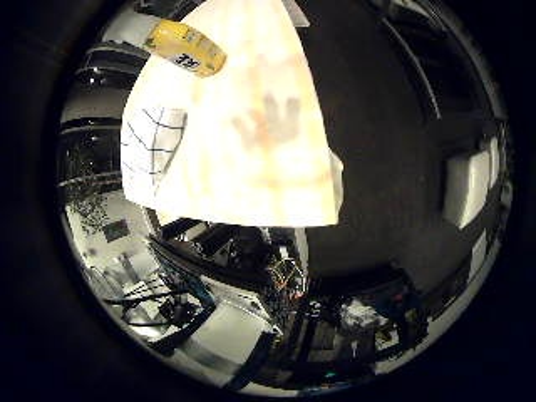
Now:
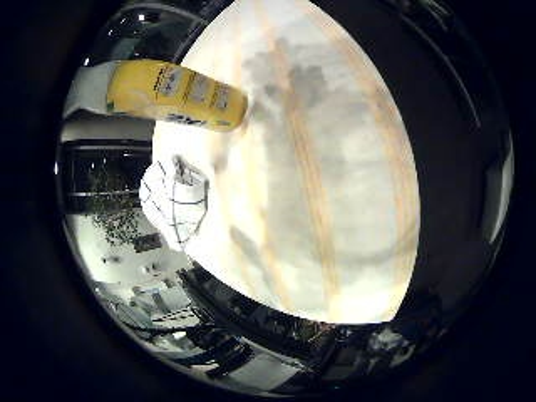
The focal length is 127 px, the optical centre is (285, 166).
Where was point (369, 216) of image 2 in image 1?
[287, 105]
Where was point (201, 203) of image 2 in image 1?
[179, 130]
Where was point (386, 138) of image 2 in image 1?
[296, 68]
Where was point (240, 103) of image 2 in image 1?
[222, 57]
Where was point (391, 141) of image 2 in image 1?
[299, 69]
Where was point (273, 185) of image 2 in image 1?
[235, 99]
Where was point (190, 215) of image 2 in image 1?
[167, 140]
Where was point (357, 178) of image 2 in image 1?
[280, 87]
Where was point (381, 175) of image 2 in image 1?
[292, 84]
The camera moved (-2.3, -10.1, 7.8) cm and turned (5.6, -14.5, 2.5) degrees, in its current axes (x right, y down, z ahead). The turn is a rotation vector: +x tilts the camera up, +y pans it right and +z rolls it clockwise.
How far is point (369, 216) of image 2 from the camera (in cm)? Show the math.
Match in image 1: (287, 105)
Lens distortion: too large to triangulate
Depth ≈ 7.9 cm
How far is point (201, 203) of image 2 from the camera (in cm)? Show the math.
Match in image 1: (179, 130)
Lens distortion: too large to triangulate
Depth ≈ 17.7 cm
